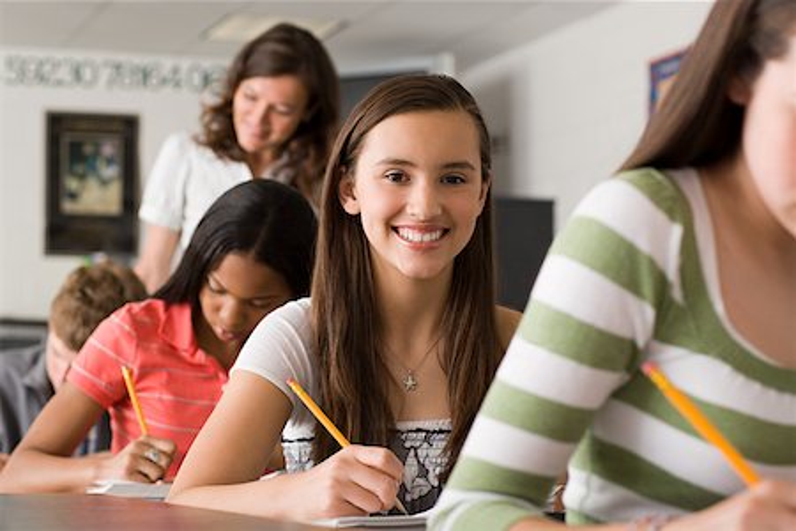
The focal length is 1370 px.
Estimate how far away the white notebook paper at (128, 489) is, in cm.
159.0
